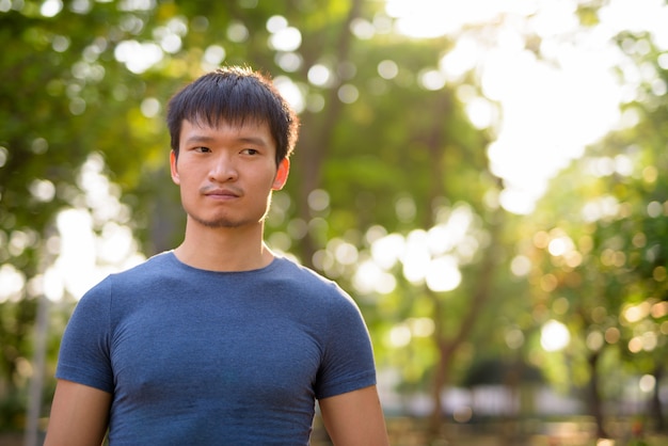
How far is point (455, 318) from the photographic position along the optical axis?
3988 cm

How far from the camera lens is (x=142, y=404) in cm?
234

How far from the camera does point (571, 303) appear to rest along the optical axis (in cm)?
1892

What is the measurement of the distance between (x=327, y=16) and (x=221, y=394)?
17.2 meters

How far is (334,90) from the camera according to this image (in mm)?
18938

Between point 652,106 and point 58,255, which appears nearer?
point 652,106

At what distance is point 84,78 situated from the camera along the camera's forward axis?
13.8m

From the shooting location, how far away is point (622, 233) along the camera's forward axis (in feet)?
33.2

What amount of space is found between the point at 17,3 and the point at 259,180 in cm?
1174

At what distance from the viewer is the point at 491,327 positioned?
41000 mm

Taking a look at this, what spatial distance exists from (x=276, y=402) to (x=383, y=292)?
39.5 meters

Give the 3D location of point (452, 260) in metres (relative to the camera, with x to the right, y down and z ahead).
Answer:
(4.45, 1.42, 36.06)

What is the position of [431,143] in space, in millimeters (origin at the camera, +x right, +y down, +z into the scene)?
(2598, -2115, 25672)

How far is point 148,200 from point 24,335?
12109mm

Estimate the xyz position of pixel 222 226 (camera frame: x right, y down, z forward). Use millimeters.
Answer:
(-288, 10, 2496)

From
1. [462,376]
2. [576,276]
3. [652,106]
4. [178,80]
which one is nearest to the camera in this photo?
[652,106]

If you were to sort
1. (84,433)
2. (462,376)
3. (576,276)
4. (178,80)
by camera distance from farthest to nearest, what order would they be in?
(462,376) > (576,276) > (178,80) > (84,433)

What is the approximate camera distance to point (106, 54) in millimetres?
13750

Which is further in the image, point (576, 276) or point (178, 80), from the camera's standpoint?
point (576, 276)

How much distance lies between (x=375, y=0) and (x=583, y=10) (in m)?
10.1

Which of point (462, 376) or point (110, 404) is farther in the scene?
point (462, 376)

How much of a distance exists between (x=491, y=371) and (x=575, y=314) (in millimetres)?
36779

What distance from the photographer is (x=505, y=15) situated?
17844 millimetres
